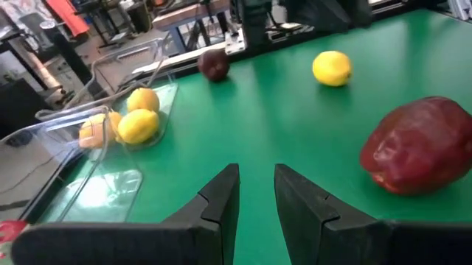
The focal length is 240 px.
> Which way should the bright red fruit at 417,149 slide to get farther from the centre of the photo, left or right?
right
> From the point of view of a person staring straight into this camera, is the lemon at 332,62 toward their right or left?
left
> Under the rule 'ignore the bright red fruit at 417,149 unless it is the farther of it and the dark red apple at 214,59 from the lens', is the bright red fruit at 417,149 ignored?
yes
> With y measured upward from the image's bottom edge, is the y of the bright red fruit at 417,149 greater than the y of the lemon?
no
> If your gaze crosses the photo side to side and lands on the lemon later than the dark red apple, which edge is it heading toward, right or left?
right
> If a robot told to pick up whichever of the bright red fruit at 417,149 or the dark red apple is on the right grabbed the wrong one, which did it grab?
the dark red apple
